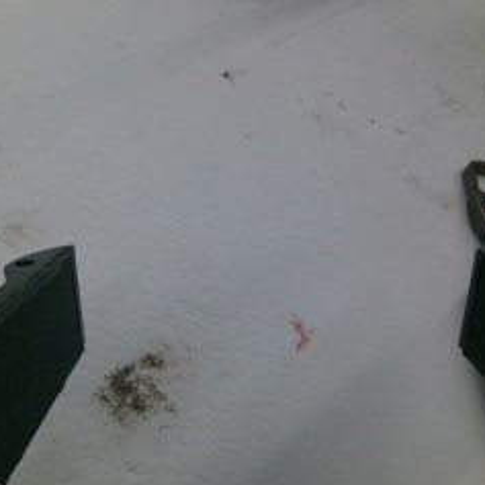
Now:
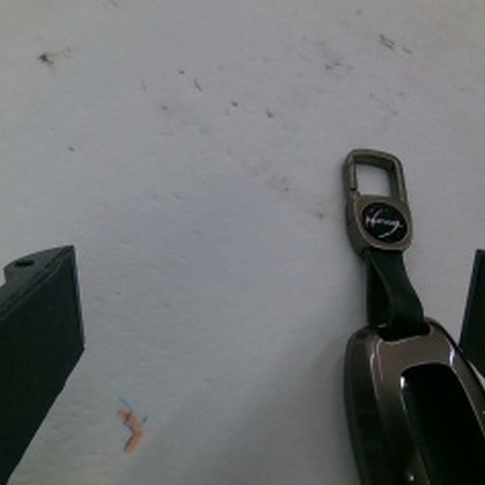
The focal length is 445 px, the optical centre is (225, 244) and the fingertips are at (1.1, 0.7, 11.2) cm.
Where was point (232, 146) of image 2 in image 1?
[371, 149]
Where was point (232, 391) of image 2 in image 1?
[380, 321]
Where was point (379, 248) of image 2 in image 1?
out of view
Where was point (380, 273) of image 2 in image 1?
out of view
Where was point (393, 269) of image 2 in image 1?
out of view
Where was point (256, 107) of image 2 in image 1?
[389, 125]
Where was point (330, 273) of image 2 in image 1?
[457, 247]
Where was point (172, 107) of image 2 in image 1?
[324, 118]
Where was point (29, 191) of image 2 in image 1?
[218, 161]
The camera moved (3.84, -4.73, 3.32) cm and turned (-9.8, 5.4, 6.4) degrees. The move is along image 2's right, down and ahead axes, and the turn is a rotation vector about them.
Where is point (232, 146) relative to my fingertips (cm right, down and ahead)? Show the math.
In image 1: (371, 149)
Lens distortion: small
Corrected for the turn = (371, 149) rotated by (9.8, -5.4, -6.4) degrees = (316, 55)
Disparity in y = 55 − 146 = -91 px
Pixels from centre = 55 − 244 = -189 px
Depth = (focal length × move down − pixels from centre × move ahead) ÷ disparity = (445 × (-4.73) − (-189) × 3.32) ÷ (-91) = (-2104.85 − (-627.48)) ÷ (-91) = -1477.37 ÷ (-91) = 16.2 cm
Right of the camera = (x − centre x) × depth ÷ focal length = (232 − 225) × 16.2 ÷ 445 = 0.3 cm
Down from the camera = (y − centre y) × depth ÷ focal length = (146 − 244) × 16.2 ÷ 445 = -3.6 cm
From the fingertips = (right, down, depth) − fingertips = (0.3, -3.6, 16.2) − (1.1, 0.7, 11.2) = (-0.8, -4.3, 5.0) cm
Between the fingers? no
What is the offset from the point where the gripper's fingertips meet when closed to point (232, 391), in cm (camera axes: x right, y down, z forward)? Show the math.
In image 1: (380, 321)
Lens distortion: small
Corrected for the turn = (380, 321) rotated by (9.8, -5.4, -6.4) degrees = (336, 228)
Disparity in y = 228 − 391 = -163 px
Pixels from centre = 228 − 244 = -16 px
Depth = (focal length × move down − pixels from centre × move ahead) ÷ disparity = (445 × (-4.73) − (-16) × 3.32) ÷ (-163) = (-2104.85 − (-53.12)) ÷ (-163) = -2051.73 ÷ (-163) = 12.6 cm
Right of the camera = (x − centre x) × depth ÷ focal length = (232 − 225) × 12.6 ÷ 445 = 0.2 cm
Down from the camera = (y − centre y) × depth ÷ focal length = (391 − 244) × 12.6 ÷ 445 = 4.2 cm
From the fingertips = (right, down, depth) − fingertips = (0.2, 4.2, 12.6) − (1.1, 0.7, 11.2) = (-0.9, 3.5, 1.4) cm
Between the fingers? no
